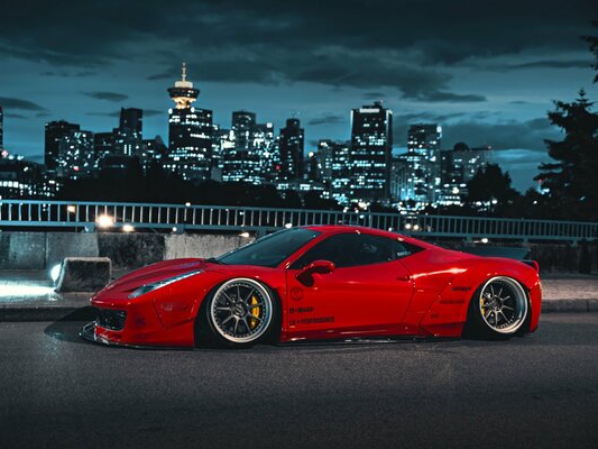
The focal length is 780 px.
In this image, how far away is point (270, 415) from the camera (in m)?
4.88

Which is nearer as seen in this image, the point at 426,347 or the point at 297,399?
the point at 297,399

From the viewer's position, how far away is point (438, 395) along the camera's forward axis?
5558 millimetres

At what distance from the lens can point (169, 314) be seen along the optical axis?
689 centimetres

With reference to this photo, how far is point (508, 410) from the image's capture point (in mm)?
5170

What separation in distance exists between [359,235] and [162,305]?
84.9 inches

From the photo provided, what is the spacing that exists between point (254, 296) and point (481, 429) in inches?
116

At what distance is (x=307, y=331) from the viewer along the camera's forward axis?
7.24m

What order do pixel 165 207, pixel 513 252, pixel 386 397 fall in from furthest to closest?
pixel 165 207 > pixel 513 252 > pixel 386 397

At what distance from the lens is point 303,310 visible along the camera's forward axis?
7.20m

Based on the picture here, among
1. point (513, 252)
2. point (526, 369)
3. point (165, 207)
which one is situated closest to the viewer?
point (526, 369)

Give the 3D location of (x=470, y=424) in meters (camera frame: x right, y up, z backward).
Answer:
(1.04, -1.21, -4.77)

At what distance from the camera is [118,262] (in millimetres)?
14256

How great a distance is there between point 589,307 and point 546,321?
1712 mm

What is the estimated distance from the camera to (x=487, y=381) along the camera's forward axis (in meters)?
6.11

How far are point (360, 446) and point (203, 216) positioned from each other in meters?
11.9

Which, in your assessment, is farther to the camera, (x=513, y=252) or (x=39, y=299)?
(x=513, y=252)

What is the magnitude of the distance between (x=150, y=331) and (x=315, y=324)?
151 centimetres

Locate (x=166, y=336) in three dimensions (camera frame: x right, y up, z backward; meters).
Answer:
(-1.17, -0.99, -6.93)

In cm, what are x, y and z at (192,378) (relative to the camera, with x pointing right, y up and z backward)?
(-81, -117, -593)

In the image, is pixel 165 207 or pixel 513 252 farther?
pixel 165 207

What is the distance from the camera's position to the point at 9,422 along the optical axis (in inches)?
180

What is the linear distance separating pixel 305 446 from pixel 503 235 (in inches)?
601
